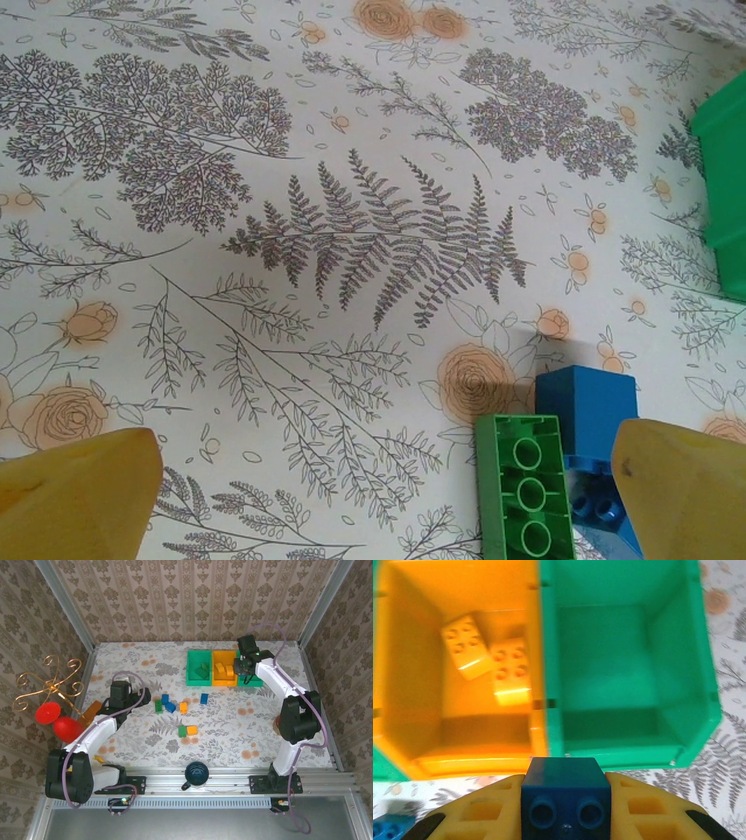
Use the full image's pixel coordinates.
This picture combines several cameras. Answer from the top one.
Question: Determine whether the green brick at column 523, row 491 is within 7.8 inches of the end-effector fingertips.
Answer: Yes.

Question: What is the forward (approach-axis) distance from the jaw tips to the blue brick at column 582, row 414?
Answer: 3.1 inches.

Question: I need to line up with the blue brick at column 582, row 414. How far sideways?
Answer: 3.4 inches to the right.

